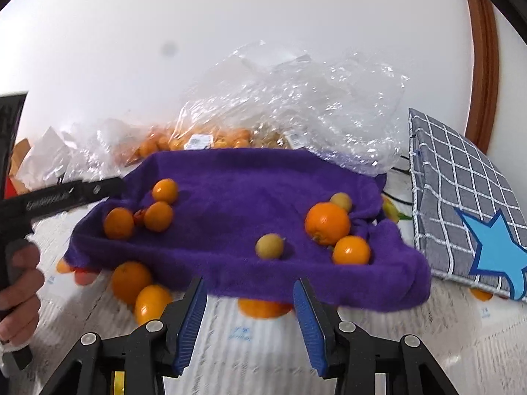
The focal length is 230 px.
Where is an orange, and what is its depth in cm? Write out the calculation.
Location: (326, 222)
Edge pixels: (311, 238), (342, 209)
Size in the image = √((342 - 311)² + (238 - 209)²) = 42 px
Real size ≈ 3.9 cm
Depth = focal length · real size / size in the image = 230 · 3.9 / 42 = 21.4 cm
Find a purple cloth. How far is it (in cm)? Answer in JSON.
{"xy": [237, 195], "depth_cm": 29.2}
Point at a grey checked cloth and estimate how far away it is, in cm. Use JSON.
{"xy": [439, 194], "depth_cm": 22.3}
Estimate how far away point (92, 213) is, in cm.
23.6
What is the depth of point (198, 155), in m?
0.339
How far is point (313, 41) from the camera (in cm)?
33.3
